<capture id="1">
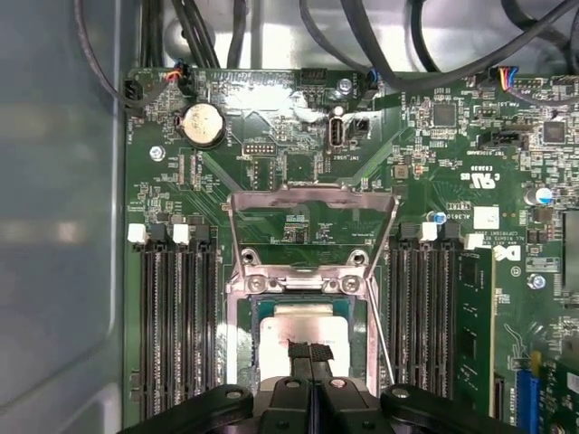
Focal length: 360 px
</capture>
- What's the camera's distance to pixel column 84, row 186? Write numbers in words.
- Fifteen centimetres
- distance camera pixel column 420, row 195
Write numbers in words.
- Nineteen centimetres
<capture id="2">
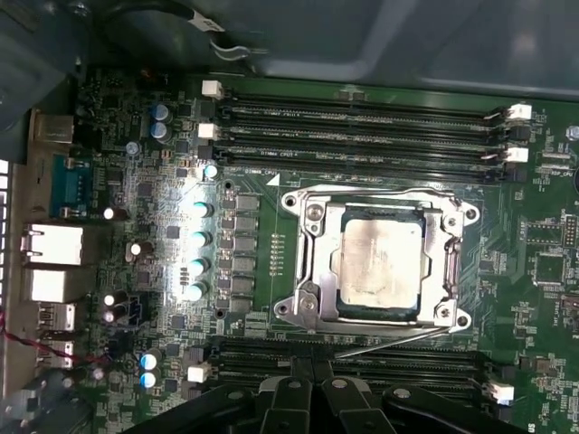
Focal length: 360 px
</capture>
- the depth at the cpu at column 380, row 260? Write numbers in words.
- Eighteen centimetres
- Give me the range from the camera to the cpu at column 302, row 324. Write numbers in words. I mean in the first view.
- Seventeen centimetres
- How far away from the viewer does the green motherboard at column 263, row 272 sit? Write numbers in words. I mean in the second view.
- Nineteen centimetres
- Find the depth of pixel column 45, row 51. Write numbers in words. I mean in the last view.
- Twelve centimetres
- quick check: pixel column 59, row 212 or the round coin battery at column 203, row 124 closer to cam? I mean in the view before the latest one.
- Pixel column 59, row 212
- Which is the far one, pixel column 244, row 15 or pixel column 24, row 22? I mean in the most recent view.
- Pixel column 244, row 15
